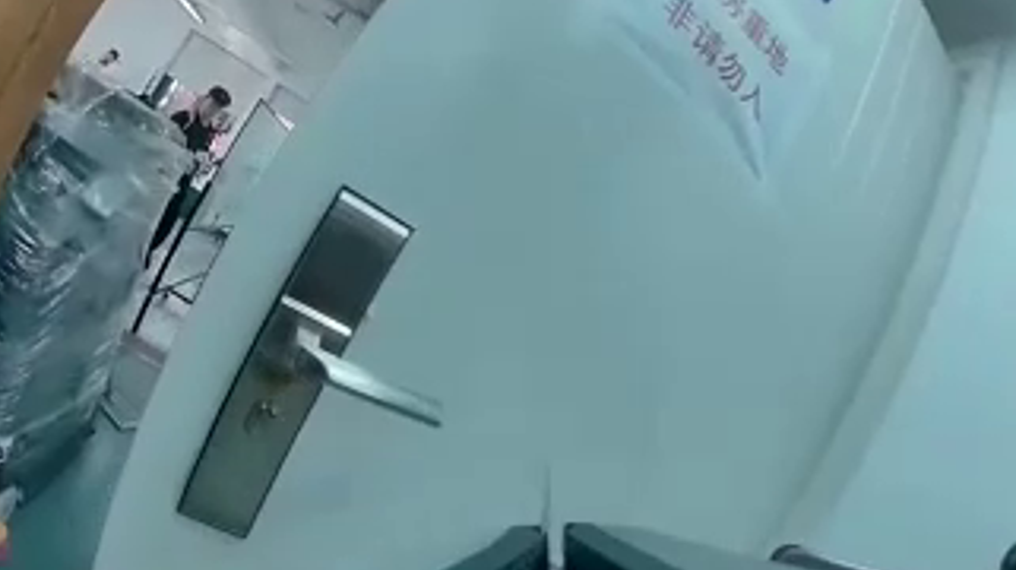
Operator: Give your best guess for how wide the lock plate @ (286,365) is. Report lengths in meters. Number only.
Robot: 0.067
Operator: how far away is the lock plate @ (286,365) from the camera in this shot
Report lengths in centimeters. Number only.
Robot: 37.8
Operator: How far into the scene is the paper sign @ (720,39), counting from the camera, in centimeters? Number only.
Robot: 49.1
